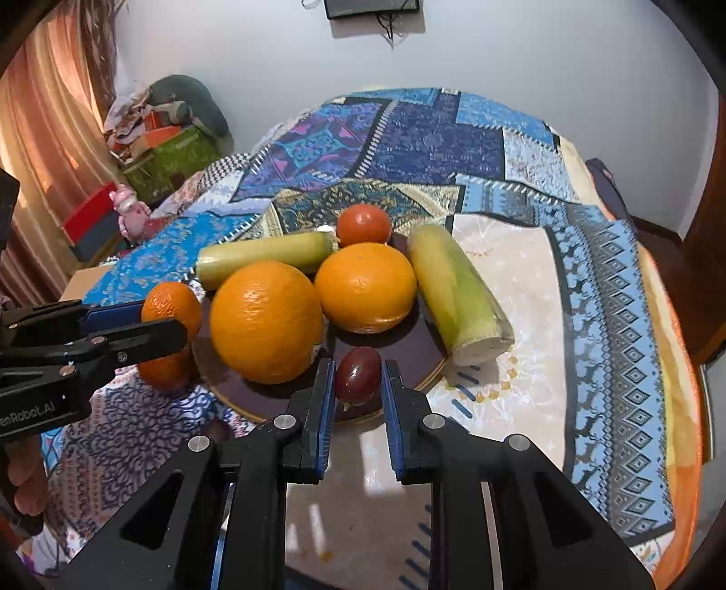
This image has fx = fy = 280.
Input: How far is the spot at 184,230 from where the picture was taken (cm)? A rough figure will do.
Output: 34 cm
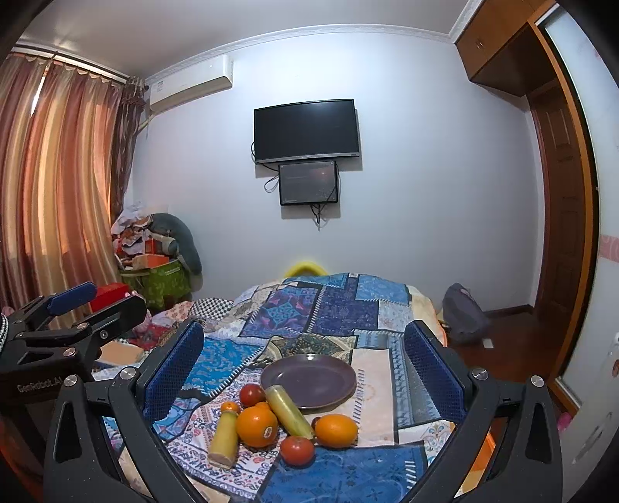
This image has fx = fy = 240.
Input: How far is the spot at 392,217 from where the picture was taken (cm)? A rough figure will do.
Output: 158 cm
